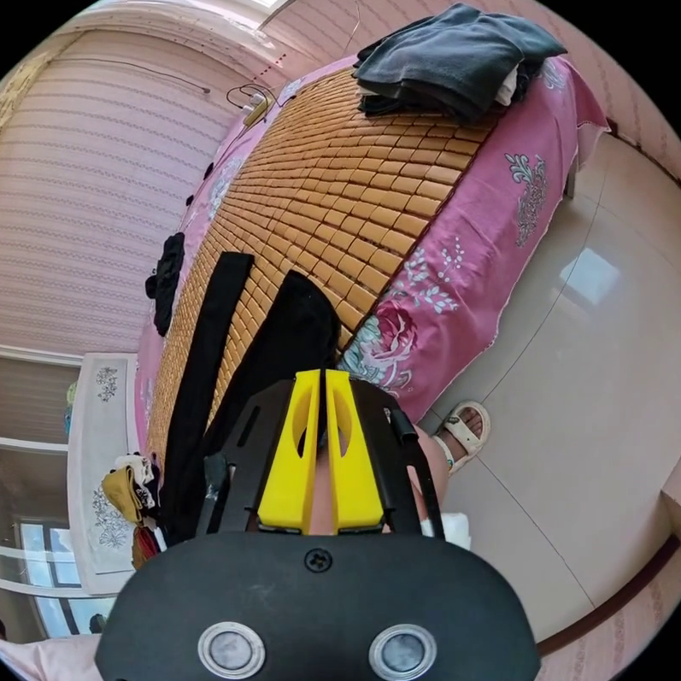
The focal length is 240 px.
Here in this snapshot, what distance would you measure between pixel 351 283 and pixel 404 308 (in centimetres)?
6.9

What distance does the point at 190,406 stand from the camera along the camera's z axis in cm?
53.2

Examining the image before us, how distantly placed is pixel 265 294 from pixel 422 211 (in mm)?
270

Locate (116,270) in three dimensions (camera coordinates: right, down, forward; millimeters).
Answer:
(-1644, -592, 1279)

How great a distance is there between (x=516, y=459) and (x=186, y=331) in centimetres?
103.2

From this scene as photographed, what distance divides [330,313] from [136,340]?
7.236 ft

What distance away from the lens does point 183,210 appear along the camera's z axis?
4.656ft

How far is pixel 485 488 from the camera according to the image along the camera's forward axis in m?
0.512

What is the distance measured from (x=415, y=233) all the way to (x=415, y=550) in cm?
25.4

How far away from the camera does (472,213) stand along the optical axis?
215 mm

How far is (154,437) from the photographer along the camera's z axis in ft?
2.863

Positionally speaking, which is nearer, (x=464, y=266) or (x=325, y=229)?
(x=464, y=266)

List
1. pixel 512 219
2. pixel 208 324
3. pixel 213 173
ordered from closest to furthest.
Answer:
pixel 512 219
pixel 208 324
pixel 213 173

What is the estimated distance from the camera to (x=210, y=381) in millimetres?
462

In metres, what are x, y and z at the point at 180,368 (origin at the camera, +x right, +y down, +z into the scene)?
(-0.514, 0.079, 0.664)

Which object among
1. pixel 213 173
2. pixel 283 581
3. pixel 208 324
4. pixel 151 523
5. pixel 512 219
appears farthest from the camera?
pixel 213 173

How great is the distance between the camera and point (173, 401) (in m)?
0.666

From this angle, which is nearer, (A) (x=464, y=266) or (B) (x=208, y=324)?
(A) (x=464, y=266)

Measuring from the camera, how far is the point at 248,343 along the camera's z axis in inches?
15.45

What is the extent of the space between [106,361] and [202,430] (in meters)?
1.843

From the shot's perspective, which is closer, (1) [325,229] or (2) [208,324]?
(1) [325,229]

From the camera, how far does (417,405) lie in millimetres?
323

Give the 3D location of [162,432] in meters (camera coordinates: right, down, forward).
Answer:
(-0.715, 0.354, 0.752)
